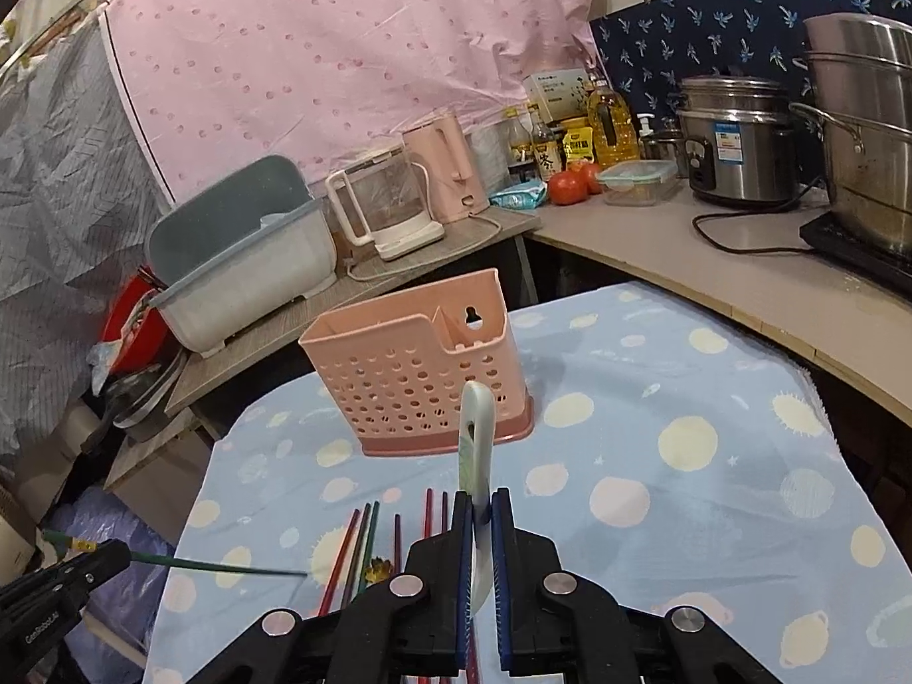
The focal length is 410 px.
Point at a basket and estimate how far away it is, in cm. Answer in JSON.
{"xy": [392, 359], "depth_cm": 34.1}
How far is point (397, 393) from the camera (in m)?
0.37
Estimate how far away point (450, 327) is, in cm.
38.6
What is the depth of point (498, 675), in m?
0.22
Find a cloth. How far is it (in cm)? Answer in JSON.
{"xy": [680, 467], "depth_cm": 30.1}
